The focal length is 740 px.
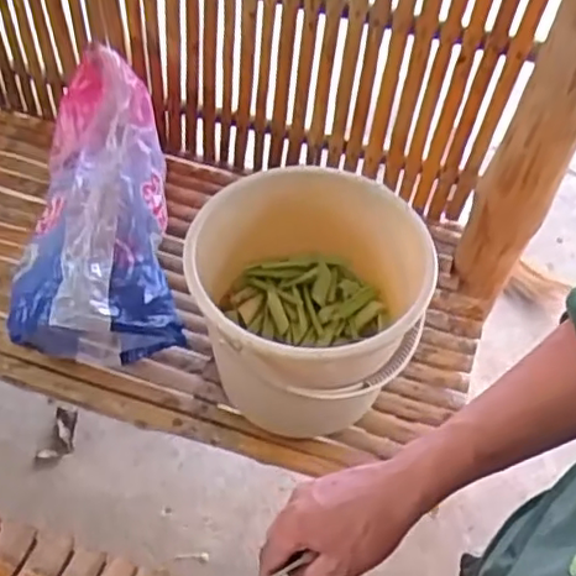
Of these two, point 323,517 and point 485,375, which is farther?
point 485,375

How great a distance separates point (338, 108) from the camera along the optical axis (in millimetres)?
1267

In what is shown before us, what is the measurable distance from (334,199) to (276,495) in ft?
2.42

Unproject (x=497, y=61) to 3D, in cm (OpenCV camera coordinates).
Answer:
(31.6, -34.1, 111.1)

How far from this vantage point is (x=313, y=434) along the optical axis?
3.523 ft

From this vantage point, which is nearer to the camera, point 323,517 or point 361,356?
point 323,517

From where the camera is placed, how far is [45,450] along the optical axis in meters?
1.49

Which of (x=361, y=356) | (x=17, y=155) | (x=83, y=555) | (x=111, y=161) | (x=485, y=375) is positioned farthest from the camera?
(x=485, y=375)

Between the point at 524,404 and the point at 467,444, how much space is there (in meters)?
0.05

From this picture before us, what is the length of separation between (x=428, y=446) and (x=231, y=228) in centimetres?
55.2

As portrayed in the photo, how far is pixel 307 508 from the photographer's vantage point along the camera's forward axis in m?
0.54

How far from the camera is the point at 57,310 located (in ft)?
3.29

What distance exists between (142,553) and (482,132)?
3.198ft

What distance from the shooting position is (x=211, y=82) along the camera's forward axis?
134.2 cm

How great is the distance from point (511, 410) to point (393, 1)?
78.8 cm

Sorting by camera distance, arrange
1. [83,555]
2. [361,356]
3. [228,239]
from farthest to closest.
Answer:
1. [228,239]
2. [361,356]
3. [83,555]

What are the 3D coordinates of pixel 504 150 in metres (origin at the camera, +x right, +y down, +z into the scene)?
(0.329, -0.209, 1.116)

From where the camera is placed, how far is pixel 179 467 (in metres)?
1.52

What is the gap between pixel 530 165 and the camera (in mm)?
1073

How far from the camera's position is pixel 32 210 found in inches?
52.45

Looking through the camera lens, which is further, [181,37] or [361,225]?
[181,37]

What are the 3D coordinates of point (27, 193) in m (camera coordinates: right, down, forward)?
(-0.471, -0.171, 1.359)

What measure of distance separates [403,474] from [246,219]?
1.793 feet
